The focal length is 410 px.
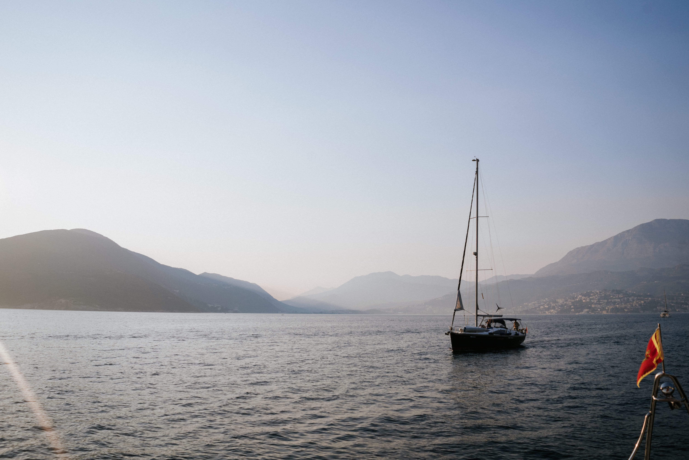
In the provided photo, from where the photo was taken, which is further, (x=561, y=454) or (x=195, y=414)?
(x=195, y=414)

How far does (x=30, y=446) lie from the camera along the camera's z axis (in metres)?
19.1

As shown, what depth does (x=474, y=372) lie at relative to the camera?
42.2 m

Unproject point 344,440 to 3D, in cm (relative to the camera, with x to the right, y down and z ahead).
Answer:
(1, 1013, 1991)

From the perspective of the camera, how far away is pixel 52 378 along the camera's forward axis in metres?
36.9

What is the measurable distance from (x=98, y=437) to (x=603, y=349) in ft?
236

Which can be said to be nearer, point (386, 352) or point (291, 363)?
point (291, 363)

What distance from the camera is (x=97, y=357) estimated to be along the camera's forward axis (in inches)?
2079

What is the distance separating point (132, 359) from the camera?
51.7 m

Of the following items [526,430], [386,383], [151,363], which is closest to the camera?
[526,430]

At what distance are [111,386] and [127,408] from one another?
8.75 metres

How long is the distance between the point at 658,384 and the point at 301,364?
1566 inches

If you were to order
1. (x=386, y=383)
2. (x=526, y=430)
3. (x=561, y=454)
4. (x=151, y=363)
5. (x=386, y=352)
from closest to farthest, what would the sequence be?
(x=561, y=454) → (x=526, y=430) → (x=386, y=383) → (x=151, y=363) → (x=386, y=352)

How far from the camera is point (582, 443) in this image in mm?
19859

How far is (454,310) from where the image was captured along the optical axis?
5888 cm

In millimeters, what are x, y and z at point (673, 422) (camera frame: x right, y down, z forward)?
(19086, 11150, 23984)

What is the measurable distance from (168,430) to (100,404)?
29.2 ft

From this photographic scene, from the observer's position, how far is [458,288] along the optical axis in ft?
194

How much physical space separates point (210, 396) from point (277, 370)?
44.9 ft

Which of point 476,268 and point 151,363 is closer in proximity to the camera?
point 151,363

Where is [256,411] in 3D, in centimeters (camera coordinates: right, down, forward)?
(-545, 1125, 2570)

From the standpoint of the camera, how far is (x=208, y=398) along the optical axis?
29641 millimetres

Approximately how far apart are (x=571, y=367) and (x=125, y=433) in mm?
45127
